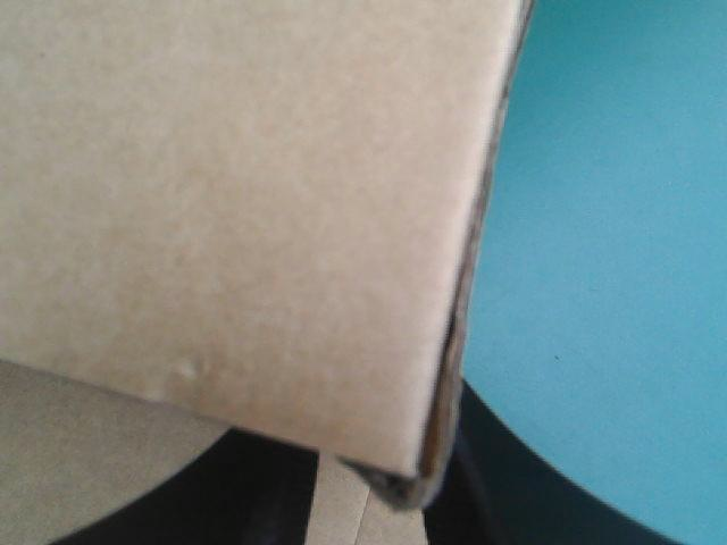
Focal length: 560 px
Q1. How much distance separates the camera from the spot at pixel [559, 266]? I need it in metres.
A1. Around 0.248 m.

Q2. distance from camera to the spot at pixel [504, 158]? I need it in metres.
A2. 0.262 m, roughly.

Q3. How far off is the spot at pixel [576, 64] from whoever took this picture? I need it in metres.
A3. Its depth is about 0.269 m.

Q4. camera-to-spot at pixel [660, 355] minus camera-to-spot at pixel [495, 463]? I need it in metres.
A4. Depth difference is 0.158 m.

Q5. Of the spot at pixel [573, 63] and the spot at pixel [501, 523], which one is farther from the camera?
A5. It's the spot at pixel [573, 63].

Q6. The spot at pixel [559, 266] is how far from the spot at pixel [660, 355]? I need it in metres.
A6. It's about 0.054 m.

Q7. Calculate the distance from the spot at pixel [504, 158] to the spot at pixel [576, 64]. I need it in metres.
A7. Around 0.059 m.

